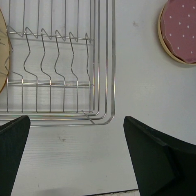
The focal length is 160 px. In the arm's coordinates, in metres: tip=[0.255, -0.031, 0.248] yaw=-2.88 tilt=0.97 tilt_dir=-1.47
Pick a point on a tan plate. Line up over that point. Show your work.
Tan plate: pixel (165, 45)
Spot straight below the gripper: (57, 114)
Gap right in the picture ≈ 0.270 m
Gap up in the picture ≈ 0.178 m
Picture right, in the arm's axes = (cos(yaw), sin(yaw)) = (cos(-2.88), sin(-2.88)) = (-0.966, -0.259)
Picture up, in the arm's axes = (-sin(yaw), cos(yaw)) = (0.259, -0.966)
Move = gap right × picture right + gap up × picture up = 0.270 × (-0.966, -0.259) + 0.178 × (0.259, -0.966) = (-0.215, -0.242) m
Goal = tip + move = (0.255, -0.031) + (-0.215, -0.242) = (0.040, -0.273) m
Distance to move = √((-0.215)² + (-0.242)²) = 0.324 m
Lined up before the move (within 0.02 m)? 0.324 ≥ 0.02, so no
